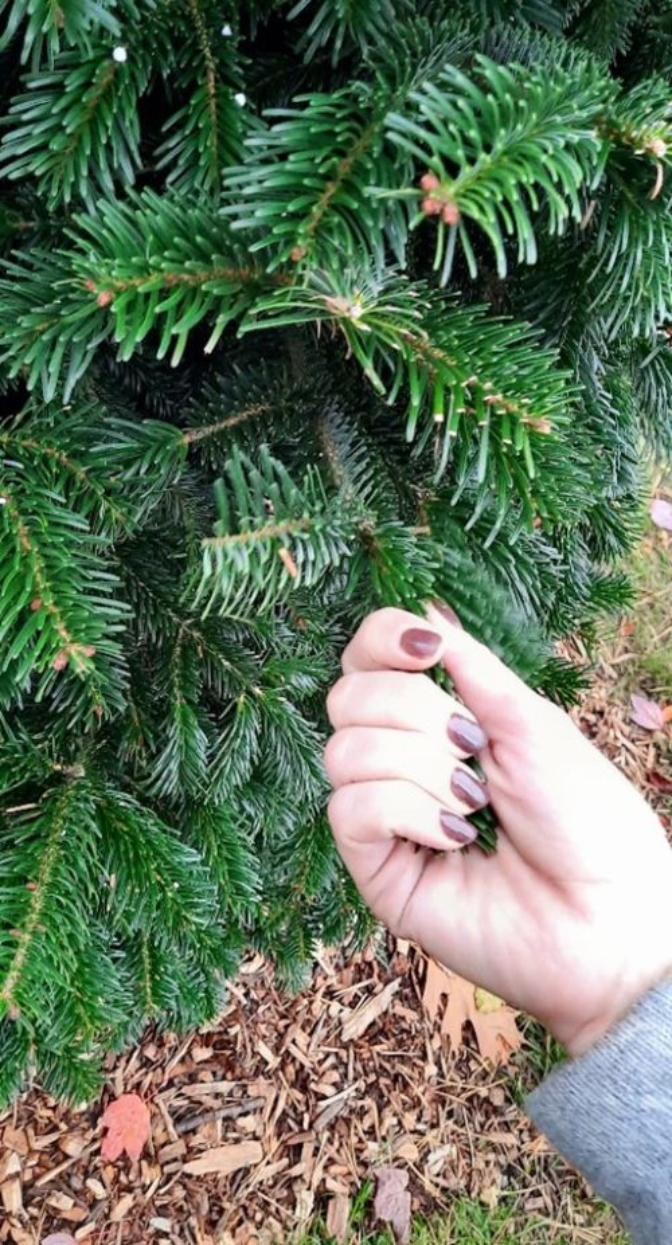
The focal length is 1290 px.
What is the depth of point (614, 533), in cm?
73.0
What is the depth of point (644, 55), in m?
0.556
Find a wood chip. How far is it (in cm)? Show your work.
Position in the image: (226, 1159)
Edges: (183, 1170), (262, 1150)
Apparent size = √((262 − 183)² + (1170 − 1150)²) = 81 px
Actual size ≈ 6.0 cm
Distance = focal length × actual size ÷ apparent size = 1290 × 6.0 ÷ 81 = 95.6 cm
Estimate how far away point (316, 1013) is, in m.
1.030
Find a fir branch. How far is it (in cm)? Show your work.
Position in the image: (441, 371)
Edges: (312, 282), (546, 435)
Apparent size = √((546 − 312)² + (435 − 282)²) = 280 px
Actual size ≈ 9.8 cm
Distance = focal length × actual size ÷ apparent size = 1290 × 9.8 ÷ 280 = 45.2 cm
